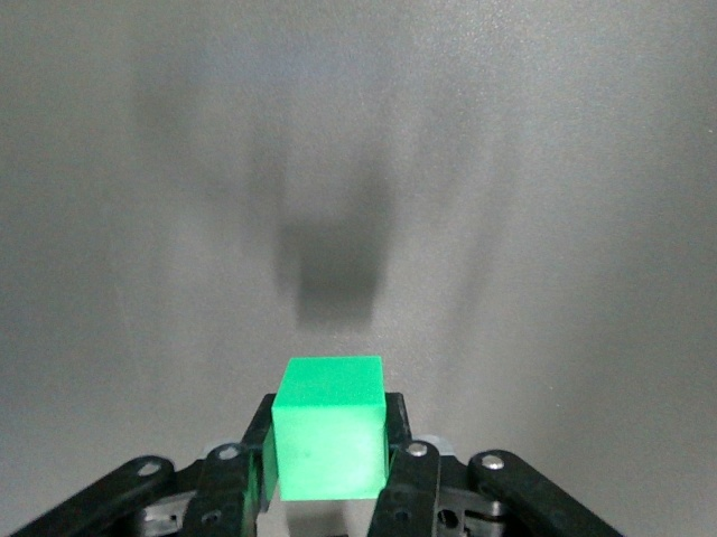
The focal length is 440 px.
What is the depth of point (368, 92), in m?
0.181
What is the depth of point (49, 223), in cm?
20.2
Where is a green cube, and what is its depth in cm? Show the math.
Pixel: (331, 431)
Edge pixels: (326, 357), (332, 500)
Apparent size = sqrt((332 - 326)^2 + (500 - 357)^2) = 143 px
True size ≈ 4.8 cm
Depth = focal length * true size / apparent size = 440 * 4.8 / 143 = 14.8 cm
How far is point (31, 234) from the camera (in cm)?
20.4
